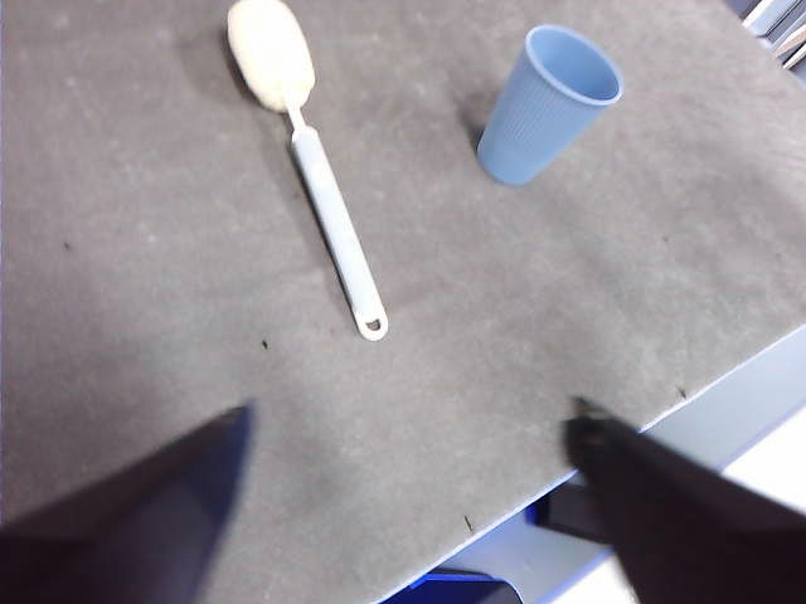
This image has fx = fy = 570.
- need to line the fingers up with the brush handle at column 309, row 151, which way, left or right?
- left
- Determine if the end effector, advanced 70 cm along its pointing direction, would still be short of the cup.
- no
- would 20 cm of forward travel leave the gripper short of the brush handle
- yes
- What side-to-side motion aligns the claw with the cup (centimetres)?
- right: 9.0 cm
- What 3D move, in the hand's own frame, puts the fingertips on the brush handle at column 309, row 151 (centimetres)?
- left: 7.3 cm, then up: 3.0 cm, then forward: 30.6 cm
